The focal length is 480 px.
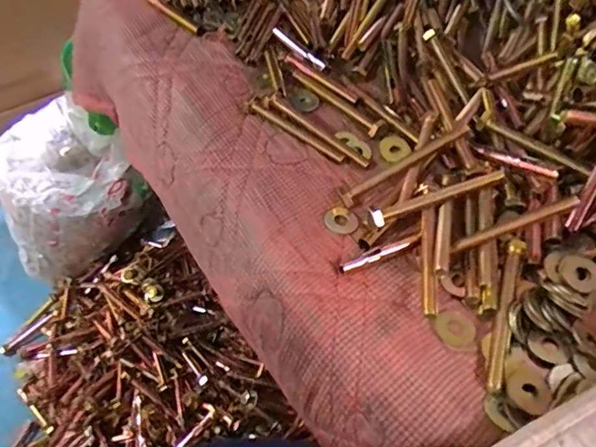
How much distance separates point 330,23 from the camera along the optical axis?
472 mm

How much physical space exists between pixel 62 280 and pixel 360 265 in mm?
677

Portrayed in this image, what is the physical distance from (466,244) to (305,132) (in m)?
0.161

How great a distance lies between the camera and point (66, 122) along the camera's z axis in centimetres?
85.2

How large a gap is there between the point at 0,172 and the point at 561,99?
0.860 meters

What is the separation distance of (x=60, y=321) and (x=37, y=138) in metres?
0.326

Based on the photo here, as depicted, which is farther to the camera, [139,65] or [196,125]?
[139,65]

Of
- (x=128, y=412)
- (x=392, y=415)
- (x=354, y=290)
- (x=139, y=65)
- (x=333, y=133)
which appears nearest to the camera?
(x=392, y=415)

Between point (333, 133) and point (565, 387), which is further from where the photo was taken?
point (333, 133)

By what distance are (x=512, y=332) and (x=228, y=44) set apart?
1.178 feet

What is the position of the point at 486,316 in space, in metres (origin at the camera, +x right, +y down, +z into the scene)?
(0.120, 0.059, 0.307)

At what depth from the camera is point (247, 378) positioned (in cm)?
69.7

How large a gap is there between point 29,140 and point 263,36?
578mm

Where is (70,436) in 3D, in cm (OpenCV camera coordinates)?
(-31.7, 29.6, 67.0)

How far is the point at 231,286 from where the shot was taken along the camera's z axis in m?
0.373

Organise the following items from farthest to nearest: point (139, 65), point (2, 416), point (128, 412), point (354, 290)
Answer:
point (2, 416) > point (128, 412) > point (139, 65) > point (354, 290)

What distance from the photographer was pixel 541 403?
0.271m

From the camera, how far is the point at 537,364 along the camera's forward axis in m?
0.291

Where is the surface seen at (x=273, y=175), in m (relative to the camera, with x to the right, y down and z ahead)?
(-0.019, -0.037, 0.376)

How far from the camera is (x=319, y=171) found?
0.380 meters

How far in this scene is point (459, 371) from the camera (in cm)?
28.3

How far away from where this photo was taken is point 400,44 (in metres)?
0.459

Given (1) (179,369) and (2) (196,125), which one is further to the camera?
(1) (179,369)
